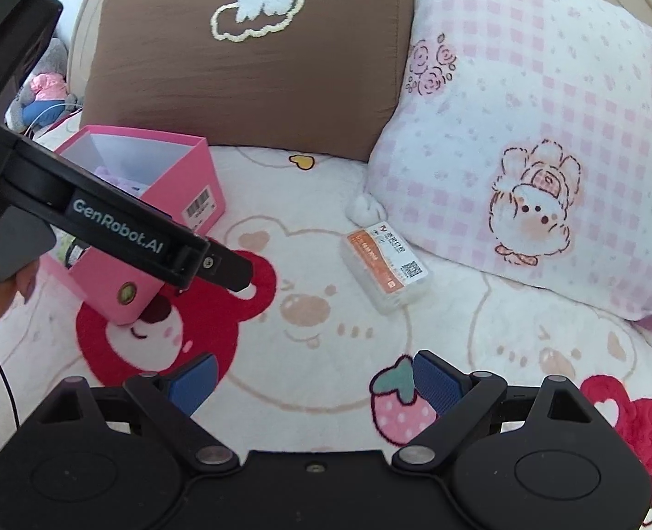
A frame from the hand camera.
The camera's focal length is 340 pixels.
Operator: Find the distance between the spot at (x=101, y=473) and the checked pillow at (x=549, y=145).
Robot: 34.2 cm
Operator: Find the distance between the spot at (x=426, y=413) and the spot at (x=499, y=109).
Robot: 26.0 cm
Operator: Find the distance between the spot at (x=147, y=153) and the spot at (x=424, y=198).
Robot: 30.6 cm
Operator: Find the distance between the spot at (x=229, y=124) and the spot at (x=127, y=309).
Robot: 26.5 cm
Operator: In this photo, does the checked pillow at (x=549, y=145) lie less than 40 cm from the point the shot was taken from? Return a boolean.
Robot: true
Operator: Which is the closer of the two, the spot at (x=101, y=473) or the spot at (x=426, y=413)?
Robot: the spot at (x=101, y=473)
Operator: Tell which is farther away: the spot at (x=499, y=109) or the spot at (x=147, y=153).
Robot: the spot at (x=147, y=153)
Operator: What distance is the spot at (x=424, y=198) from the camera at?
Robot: 29.6 cm
